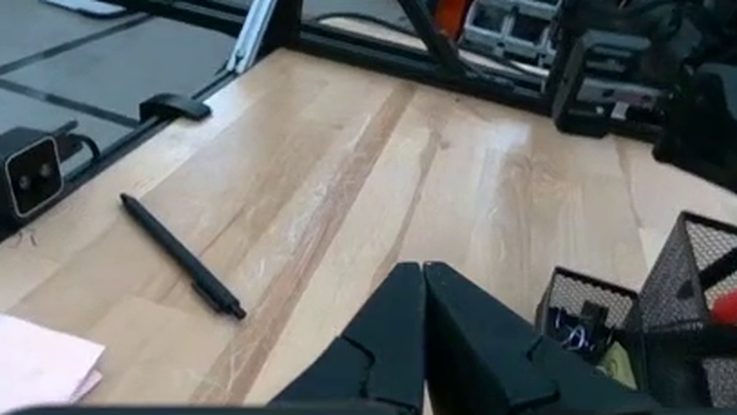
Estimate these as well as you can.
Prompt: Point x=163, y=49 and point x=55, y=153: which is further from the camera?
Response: point x=163, y=49

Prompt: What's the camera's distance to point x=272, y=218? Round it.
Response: 43 centimetres

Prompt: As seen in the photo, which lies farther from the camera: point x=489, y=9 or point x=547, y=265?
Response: point x=489, y=9

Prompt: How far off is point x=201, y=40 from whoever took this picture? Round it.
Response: 293 centimetres

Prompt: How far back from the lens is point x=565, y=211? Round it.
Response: 51 centimetres

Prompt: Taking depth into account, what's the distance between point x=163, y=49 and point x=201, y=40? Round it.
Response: 25 centimetres

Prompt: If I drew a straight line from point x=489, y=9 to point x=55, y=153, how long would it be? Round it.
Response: 203 centimetres

